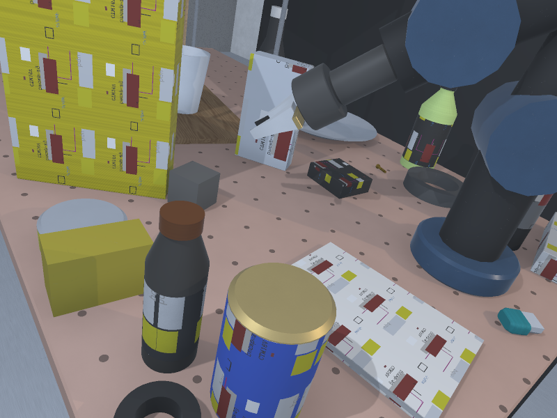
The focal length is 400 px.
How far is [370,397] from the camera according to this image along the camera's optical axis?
344 millimetres

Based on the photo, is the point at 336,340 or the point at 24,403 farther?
the point at 24,403

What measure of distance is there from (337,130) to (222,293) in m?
0.611

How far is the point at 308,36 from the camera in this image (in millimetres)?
1372

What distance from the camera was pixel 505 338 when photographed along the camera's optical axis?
44.1 cm

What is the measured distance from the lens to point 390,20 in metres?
1.130

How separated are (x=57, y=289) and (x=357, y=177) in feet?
1.550

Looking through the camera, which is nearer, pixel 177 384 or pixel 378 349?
pixel 177 384

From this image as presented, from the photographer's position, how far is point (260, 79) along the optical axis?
63.6 cm

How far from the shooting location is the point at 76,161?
1.662 feet

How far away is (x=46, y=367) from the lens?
0.952 m

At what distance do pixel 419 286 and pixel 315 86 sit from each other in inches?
10.66

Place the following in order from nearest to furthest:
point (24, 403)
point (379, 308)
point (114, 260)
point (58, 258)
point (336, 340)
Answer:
point (58, 258) → point (114, 260) → point (336, 340) → point (379, 308) → point (24, 403)

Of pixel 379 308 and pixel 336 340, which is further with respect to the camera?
pixel 379 308

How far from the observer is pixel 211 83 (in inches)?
41.84

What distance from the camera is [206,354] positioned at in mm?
348

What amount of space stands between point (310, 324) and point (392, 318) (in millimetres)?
200

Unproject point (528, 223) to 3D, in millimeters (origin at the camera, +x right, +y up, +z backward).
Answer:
(364, -21, -589)

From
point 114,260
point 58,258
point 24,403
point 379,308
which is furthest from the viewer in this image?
point 24,403

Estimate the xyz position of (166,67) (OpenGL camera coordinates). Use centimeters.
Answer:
(-12.6, 15.9, -45.4)

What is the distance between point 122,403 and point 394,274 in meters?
0.342

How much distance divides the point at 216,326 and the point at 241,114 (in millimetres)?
398

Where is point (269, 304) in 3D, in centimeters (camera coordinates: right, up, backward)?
(-0.6, -6.1, -25.8)
